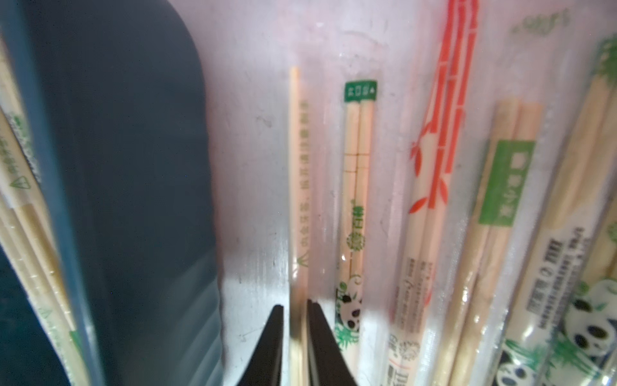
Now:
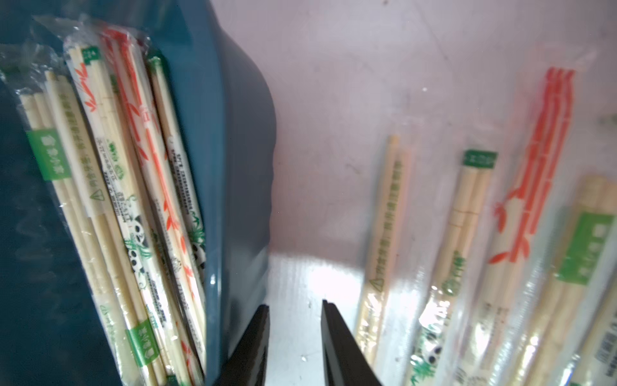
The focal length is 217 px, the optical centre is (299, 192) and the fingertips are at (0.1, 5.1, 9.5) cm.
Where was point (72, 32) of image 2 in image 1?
out of view
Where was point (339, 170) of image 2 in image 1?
[250, 125]
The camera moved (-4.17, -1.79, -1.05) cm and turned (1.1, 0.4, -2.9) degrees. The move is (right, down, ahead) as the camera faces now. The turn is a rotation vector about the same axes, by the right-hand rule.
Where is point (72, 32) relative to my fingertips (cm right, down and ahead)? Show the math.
Same point in image 1: out of view, so can't triangulate
Depth ~ 10.2 cm
Right of the camera ~ -10.7 cm
Down from the camera ~ -7.1 cm
Offset = (right, down, depth) - fingertips = (-10.7, -7.1, 10.2) - (0.1, 5.1, 9.5) = (-10.8, -12.2, 0.7) cm
Between the fingers? no
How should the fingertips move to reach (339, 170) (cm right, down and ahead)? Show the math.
Same point in image 1: (250, 125)
Lens distortion: small
Without the rotation = (250, 125) rotated by (-1.1, -0.4, 2.9) degrees = (252, 127)
Shift in x = 252 - 339 = -87 px
Pixels from centre = 252 - 299 = -47 px
Depth = (focal length * move right - pixels from centre * move ahead) / shift = (217 * (-4.17) - (-47) * (-1.05)) / (-87) = (-904.89 - 49.35) / (-87) = -954.24 / (-87) = 11.0 cm
Right of the camera = (x - centre x) * depth / focal length = (339 - 299) * 11.0 / 217 = 2.0 cm
Down from the camera = (y - centre y) * depth / focal length = (170 - 192) * 11.0 / 217 = -1.1 cm
Offset = (right, down, depth) - fingertips = (2.0, -1.1, 11.0) - (0.1, 5.1, 9.5) = (1.9, -6.2, 1.5) cm
Between the fingers? no
